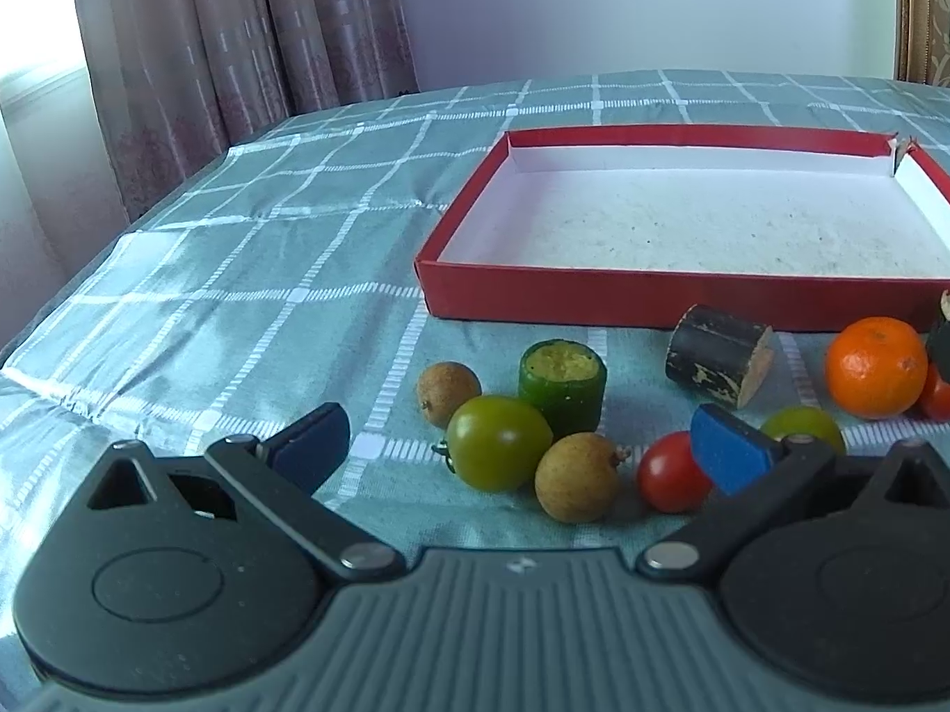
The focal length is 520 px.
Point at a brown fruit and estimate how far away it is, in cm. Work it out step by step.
Pixel: (444, 386)
Edge pixels: (421, 412), (468, 367)
Size in the image = sqrt((468 - 421)^2 + (412 - 367)^2) = 65 px
Real size ≈ 2.5 cm
Distance from the camera = focal length * real size / size in the image = 520 * 2.5 / 65 = 20.0 cm
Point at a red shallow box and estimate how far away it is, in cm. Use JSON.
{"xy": [788, 229], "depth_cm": 29.2}
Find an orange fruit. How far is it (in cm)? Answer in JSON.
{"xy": [877, 363], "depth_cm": 16.2}
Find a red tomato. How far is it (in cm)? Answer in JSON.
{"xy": [672, 483], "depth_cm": 15.2}
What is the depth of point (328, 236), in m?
0.360
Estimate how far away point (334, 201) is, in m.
0.413
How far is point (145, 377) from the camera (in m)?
0.247
